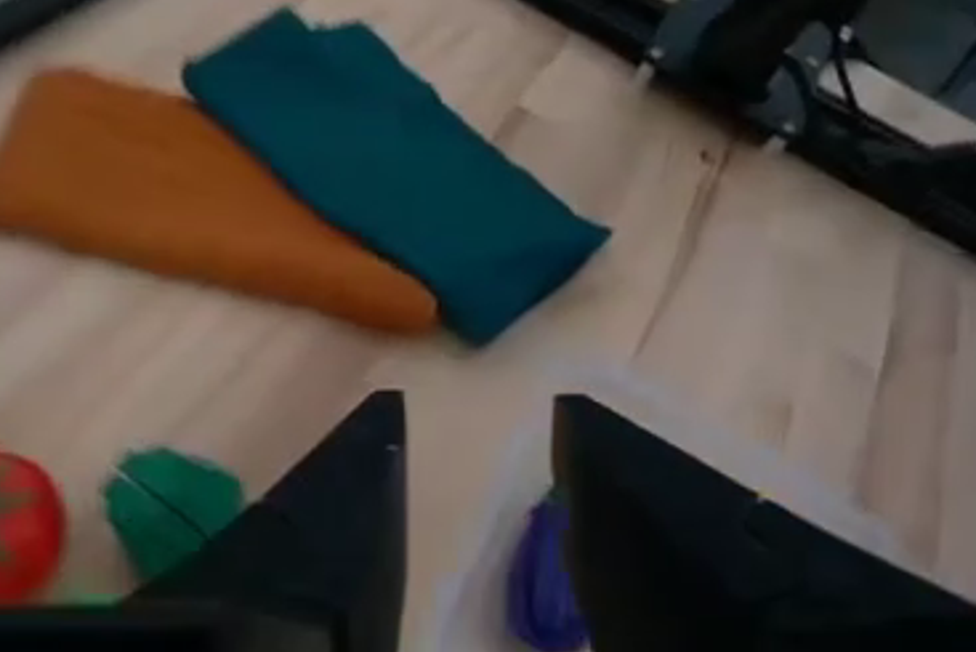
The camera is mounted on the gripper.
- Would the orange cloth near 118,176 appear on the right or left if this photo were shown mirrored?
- right
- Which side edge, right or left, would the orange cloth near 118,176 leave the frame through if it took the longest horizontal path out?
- right
